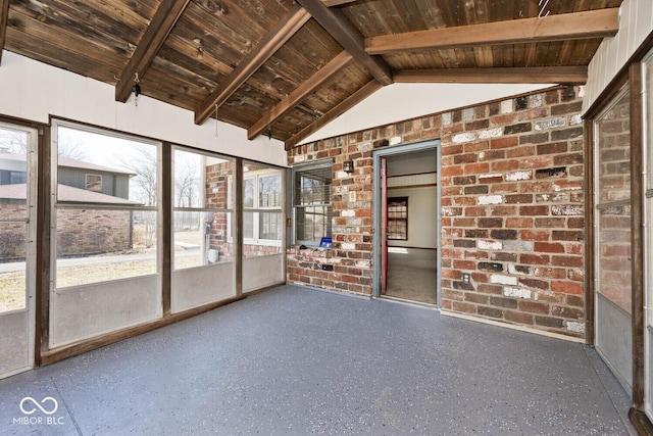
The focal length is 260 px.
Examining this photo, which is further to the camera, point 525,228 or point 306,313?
point 306,313

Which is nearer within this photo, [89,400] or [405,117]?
[89,400]

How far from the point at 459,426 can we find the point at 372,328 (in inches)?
54.9

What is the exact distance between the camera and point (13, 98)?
2.08 meters

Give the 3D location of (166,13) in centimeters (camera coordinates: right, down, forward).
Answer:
(-119, -152, 196)

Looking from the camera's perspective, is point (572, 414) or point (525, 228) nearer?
point (572, 414)

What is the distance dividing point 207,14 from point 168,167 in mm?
1664

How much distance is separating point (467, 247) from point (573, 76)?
1.93m

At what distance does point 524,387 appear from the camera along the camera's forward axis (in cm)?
189

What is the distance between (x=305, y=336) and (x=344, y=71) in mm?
3109

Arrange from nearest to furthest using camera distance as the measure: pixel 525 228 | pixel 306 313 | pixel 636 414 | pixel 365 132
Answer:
pixel 636 414 → pixel 525 228 → pixel 306 313 → pixel 365 132

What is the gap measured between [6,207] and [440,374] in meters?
3.68

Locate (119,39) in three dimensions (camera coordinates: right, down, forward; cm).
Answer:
(-175, -151, 222)

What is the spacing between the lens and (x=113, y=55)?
2.35m

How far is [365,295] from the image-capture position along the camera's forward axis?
155 inches

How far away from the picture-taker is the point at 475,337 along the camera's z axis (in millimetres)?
2674

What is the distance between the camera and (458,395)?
1812 millimetres

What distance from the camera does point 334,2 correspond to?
6.88ft

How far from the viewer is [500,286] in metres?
2.93

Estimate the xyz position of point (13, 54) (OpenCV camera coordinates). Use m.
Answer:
(-2.48, -1.29, 2.08)

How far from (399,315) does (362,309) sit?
0.47 metres

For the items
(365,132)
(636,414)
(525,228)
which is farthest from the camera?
(365,132)

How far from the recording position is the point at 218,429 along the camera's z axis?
60.1 inches
